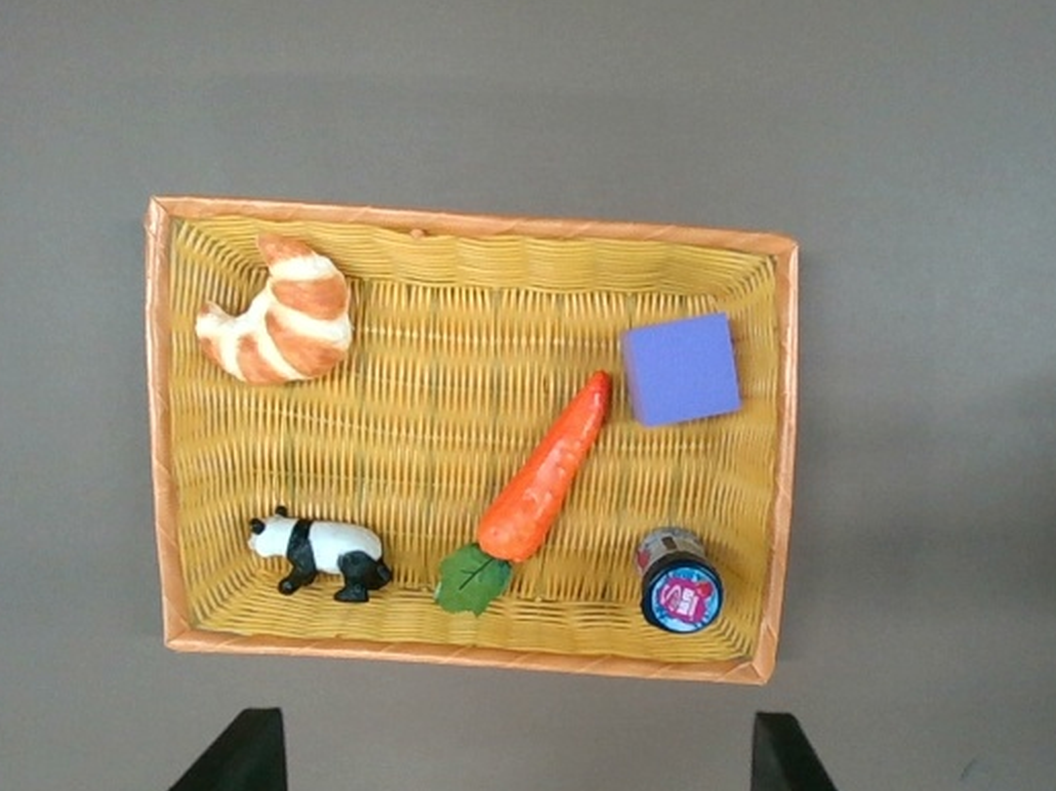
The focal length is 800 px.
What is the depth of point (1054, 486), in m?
0.566
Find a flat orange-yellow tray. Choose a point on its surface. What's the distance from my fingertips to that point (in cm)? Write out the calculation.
Where the fingertips would meet: at (518, 759), depth ≈ 16.4 cm
Flat orange-yellow tray: at (470, 222), depth ≈ 47.6 cm
Forward = object depth − fingertip depth = 47.6 − 16.4 = 31.2 cm
Right of the fingertips ≈ -4.8 cm
Down from the fingertips ≈ -20.5 cm
Total distance = √(forward² + right² + down²) = √(31.2² + (-4.8)² + (-20.5)²) = 37.6 cm
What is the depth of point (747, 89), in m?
0.527
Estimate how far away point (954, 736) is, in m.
0.591
